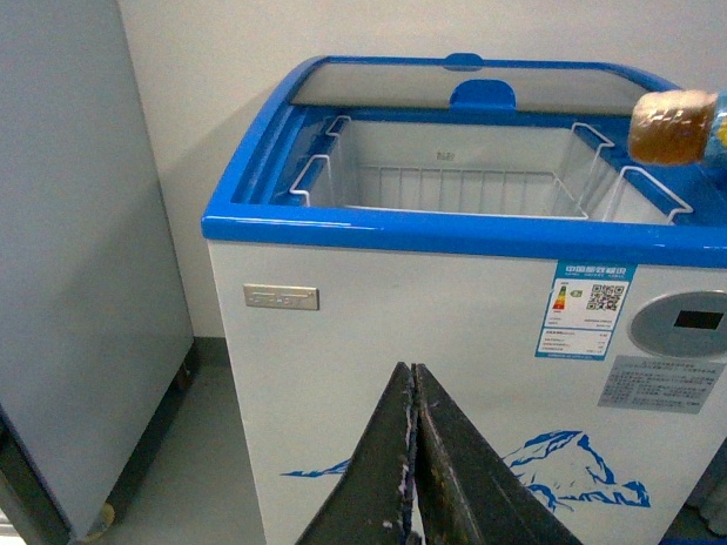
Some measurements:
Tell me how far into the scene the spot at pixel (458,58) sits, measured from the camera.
80.6 cm
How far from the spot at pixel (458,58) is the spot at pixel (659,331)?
59.9 cm
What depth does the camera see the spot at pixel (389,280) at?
38.8 cm
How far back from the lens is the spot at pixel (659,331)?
38.3 cm
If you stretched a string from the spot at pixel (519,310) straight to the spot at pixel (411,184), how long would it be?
55.2 cm
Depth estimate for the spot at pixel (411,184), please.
90.2 cm
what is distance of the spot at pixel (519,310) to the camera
38.9 cm
